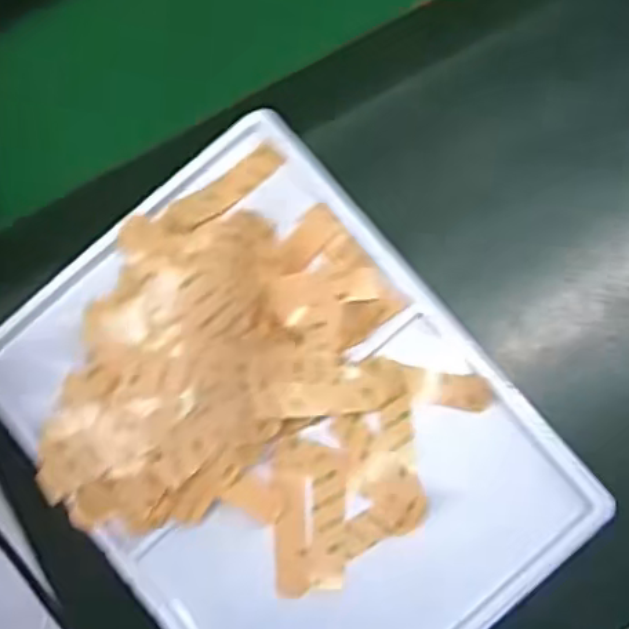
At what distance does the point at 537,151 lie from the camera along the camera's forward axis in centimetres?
47.1

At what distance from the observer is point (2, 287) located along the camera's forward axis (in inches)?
20.38

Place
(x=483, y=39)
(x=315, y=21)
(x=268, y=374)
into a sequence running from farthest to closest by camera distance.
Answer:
(x=315, y=21) → (x=483, y=39) → (x=268, y=374)

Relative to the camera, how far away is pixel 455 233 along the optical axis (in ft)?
1.564

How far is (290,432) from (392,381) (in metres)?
0.066

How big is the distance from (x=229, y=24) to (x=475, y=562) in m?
0.457

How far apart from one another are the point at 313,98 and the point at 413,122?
0.064m

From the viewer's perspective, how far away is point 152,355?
1.517 feet

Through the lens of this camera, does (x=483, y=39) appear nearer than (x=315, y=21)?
Yes

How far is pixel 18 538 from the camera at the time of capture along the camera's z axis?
0.483 metres

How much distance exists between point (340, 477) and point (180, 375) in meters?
0.112

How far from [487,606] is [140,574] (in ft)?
0.663

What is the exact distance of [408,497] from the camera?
1.459 ft

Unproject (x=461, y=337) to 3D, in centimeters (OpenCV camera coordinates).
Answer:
(8.7, 1.4, 44.9)

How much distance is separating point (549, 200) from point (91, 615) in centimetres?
38.2

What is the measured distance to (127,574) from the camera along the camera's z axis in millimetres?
460

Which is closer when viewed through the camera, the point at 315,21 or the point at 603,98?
the point at 603,98

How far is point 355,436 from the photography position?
46.1 centimetres

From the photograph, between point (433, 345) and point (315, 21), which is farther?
point (315, 21)

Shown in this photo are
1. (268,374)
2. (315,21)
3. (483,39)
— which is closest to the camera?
(268,374)

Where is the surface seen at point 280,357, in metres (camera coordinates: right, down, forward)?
(-0.018, 0.024, 0.437)

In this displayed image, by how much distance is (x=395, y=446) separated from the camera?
1.475 ft

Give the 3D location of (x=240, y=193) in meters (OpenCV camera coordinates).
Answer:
(-0.045, -0.075, 0.486)
